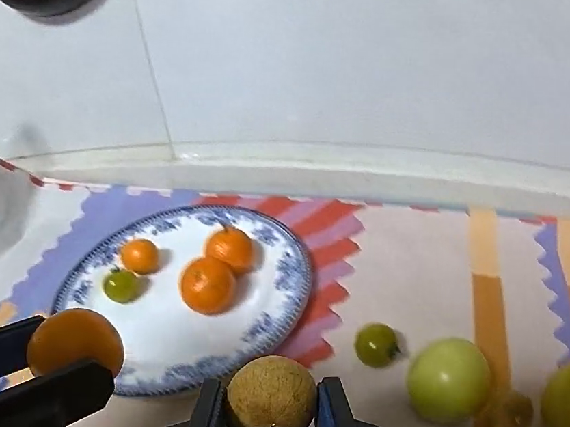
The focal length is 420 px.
If the brownish-yellow round fruit located at (270, 402) started tipping sideways toward the small green fruit located at (378, 346), which side of the brownish-yellow round fruit located at (270, 402), left or right as the camera sees it, would need a brace? Right
If you cut the photo vertically between the brownish-yellow round fruit located at (270, 402) and the small green fruit located at (378, 346), would the small green fruit located at (378, 346) be on the right-hand piece? Yes
If a radar at the camera scanned the scene, which of the small green fruit located at (378, 346) or the brownish-yellow round fruit located at (270, 402) would give the shorter echo delay? The brownish-yellow round fruit
